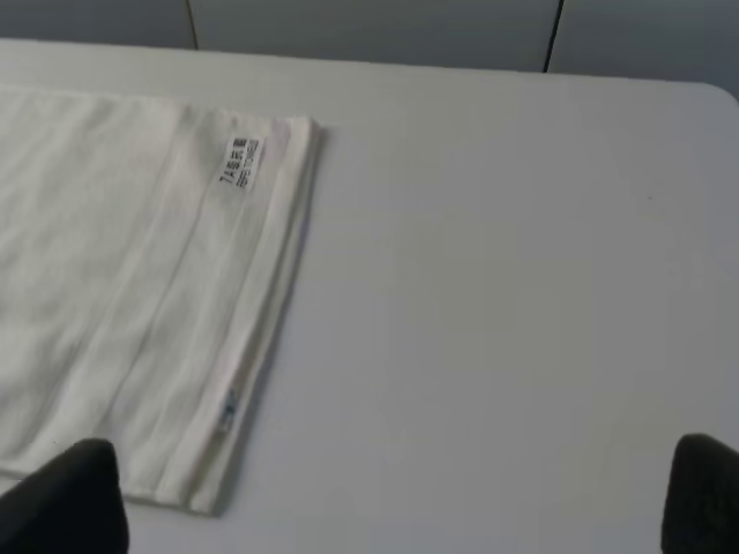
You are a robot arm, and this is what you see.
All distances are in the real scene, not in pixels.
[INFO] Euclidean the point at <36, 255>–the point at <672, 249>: 44.8 cm
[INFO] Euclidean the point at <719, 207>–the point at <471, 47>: 32.4 cm
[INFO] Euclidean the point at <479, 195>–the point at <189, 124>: 24.2 cm
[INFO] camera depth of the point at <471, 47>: 75.1 cm
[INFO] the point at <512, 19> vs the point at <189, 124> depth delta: 14.8 cm
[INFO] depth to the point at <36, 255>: 48.4 cm
